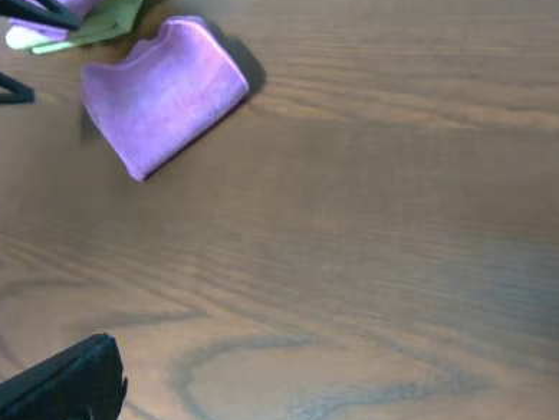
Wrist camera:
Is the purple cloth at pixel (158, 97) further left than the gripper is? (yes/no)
yes
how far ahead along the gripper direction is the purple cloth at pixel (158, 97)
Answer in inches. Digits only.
13.8
